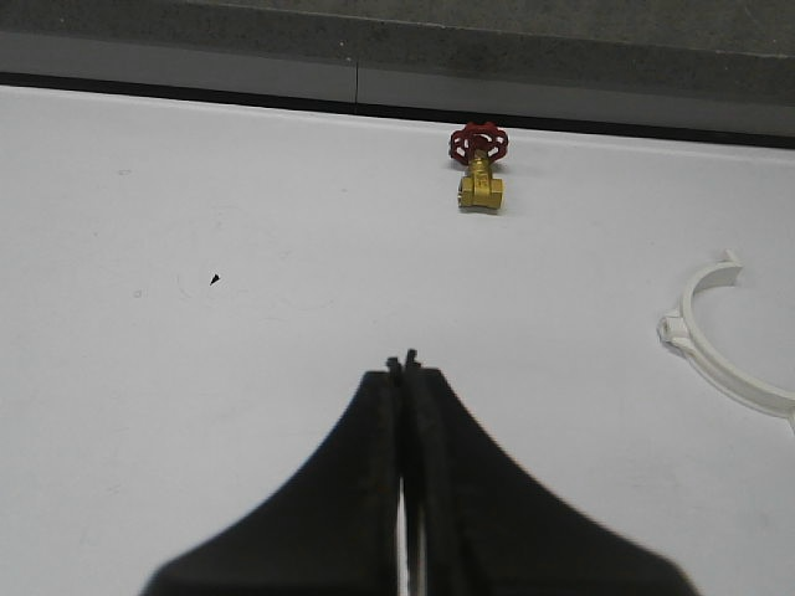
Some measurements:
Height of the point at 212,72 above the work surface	29 millimeters.
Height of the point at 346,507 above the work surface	256 millimeters.
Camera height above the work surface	329 millimeters.
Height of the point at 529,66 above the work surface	65 millimeters.
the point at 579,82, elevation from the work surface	54 millimeters.
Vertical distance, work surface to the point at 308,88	21 millimeters.
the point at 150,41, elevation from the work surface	55 millimeters.
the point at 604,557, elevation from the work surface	265 millimeters.
